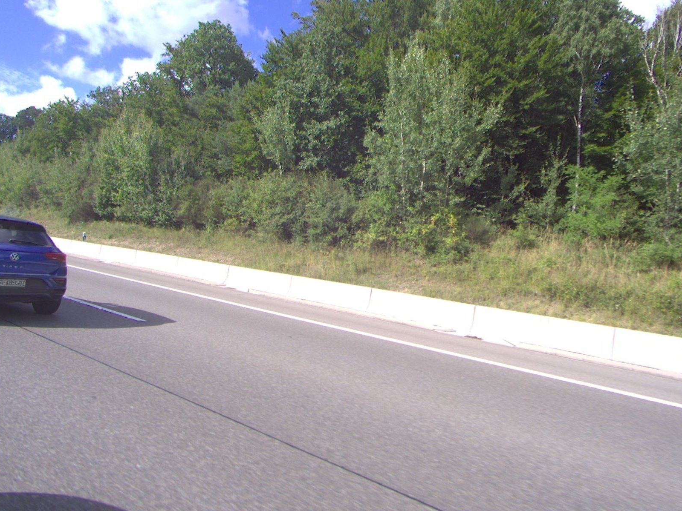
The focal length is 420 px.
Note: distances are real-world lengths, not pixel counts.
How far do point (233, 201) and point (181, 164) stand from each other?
8353mm

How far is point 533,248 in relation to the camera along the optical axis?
17406 millimetres

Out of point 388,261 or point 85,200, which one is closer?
point 388,261

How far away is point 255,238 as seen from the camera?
25221 millimetres

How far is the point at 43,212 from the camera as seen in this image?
147 ft

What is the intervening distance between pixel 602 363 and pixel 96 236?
34.9m

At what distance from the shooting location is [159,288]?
13817 millimetres

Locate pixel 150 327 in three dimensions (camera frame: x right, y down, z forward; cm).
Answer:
(-332, 121, 750)

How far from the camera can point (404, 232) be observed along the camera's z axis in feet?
66.5

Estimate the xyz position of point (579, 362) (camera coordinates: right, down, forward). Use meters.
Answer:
(5.54, 2.38, 9.40)

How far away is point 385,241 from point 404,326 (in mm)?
9027

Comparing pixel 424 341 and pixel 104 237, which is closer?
pixel 424 341

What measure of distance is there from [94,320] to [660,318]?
50.1 feet

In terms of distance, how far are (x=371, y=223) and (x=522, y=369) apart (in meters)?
14.0

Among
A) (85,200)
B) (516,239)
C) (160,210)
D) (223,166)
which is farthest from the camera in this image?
(223,166)

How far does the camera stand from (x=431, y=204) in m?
22.6

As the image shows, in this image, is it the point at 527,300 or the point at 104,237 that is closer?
the point at 527,300

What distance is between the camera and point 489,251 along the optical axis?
17925 mm

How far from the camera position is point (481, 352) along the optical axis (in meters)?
9.08

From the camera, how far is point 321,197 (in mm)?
22154

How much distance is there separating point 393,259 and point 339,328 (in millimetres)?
10182

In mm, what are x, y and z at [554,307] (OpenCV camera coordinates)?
(7497, 1754, 14300)

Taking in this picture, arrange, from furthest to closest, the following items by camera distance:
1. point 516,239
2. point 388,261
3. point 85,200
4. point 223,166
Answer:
1. point 223,166
2. point 85,200
3. point 388,261
4. point 516,239
